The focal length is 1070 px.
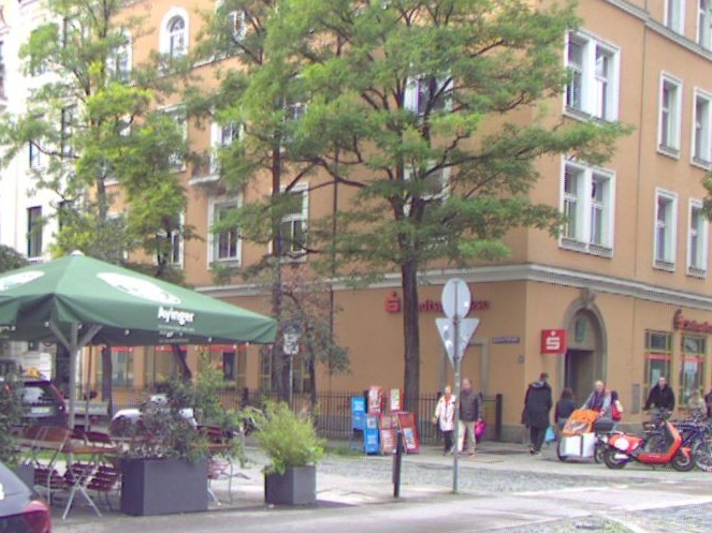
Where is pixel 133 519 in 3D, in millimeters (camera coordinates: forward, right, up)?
(10204, -2147, -2398)

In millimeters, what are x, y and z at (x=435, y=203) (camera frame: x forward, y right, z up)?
(29114, 1904, 1516)

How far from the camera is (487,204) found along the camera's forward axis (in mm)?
27133

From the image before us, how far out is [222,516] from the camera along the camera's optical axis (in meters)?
11.0

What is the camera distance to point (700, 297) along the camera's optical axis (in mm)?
41358

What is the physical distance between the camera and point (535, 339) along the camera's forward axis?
32.0 m

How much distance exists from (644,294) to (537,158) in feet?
30.8

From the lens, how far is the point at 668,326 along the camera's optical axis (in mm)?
39363

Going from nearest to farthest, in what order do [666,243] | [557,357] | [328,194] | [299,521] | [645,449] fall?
[299,521], [645,449], [557,357], [328,194], [666,243]

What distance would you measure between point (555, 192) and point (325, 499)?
827 inches

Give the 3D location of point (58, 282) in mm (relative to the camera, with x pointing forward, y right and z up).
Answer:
(10628, -3012, -128)

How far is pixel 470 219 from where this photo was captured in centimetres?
2953

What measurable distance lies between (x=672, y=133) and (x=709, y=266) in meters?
4.93

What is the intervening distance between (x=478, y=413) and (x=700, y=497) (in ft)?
31.7

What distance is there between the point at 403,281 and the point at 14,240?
21247 mm

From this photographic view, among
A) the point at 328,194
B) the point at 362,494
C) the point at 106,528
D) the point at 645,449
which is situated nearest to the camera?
the point at 106,528

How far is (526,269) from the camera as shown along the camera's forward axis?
106 feet

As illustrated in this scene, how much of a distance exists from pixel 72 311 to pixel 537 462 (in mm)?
15205

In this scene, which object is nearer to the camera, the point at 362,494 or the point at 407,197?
the point at 362,494

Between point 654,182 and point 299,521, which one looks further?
point 654,182

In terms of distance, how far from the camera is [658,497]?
52.9 feet

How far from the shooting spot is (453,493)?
15469mm

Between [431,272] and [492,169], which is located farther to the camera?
[431,272]
